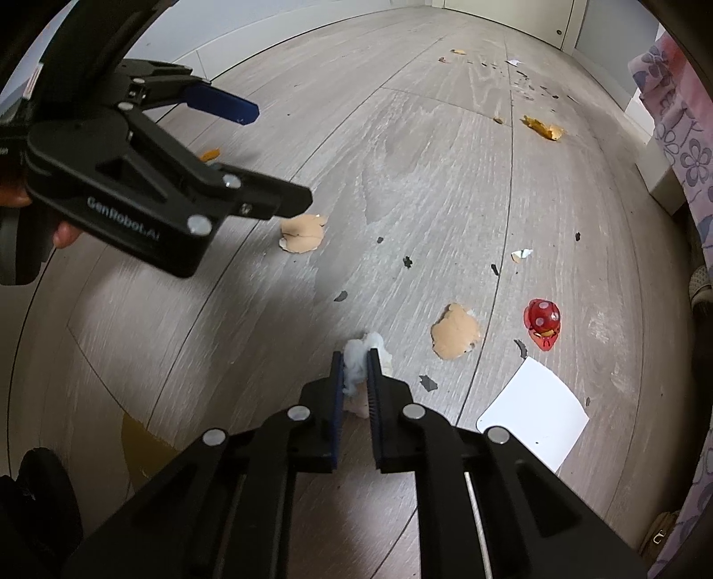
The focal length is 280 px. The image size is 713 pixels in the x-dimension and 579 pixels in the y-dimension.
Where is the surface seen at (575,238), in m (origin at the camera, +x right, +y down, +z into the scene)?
(0.189, -0.048, 0.173)

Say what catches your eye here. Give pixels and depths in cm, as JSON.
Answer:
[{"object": "white fluffy cotton wad", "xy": [357, 359], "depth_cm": 12.5}]

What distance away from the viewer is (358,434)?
0.129 m

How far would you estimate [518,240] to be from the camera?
0.566 ft

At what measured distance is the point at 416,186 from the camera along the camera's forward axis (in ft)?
0.635

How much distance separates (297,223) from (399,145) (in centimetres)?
11.9

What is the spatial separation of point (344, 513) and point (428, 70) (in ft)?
1.686

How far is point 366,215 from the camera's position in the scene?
7.20 inches

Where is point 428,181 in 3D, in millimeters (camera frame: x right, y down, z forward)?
(59, -90, 196)

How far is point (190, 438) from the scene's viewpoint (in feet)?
0.419

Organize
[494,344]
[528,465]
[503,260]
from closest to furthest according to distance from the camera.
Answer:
[528,465] → [494,344] → [503,260]

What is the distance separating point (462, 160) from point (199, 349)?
9.98 inches

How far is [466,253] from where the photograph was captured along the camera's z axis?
169mm

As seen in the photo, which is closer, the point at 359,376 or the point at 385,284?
the point at 359,376

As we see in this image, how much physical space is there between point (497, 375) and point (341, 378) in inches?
3.73

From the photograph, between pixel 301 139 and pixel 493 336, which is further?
pixel 301 139

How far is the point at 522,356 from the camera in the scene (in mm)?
140

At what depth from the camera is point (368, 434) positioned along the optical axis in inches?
5.08
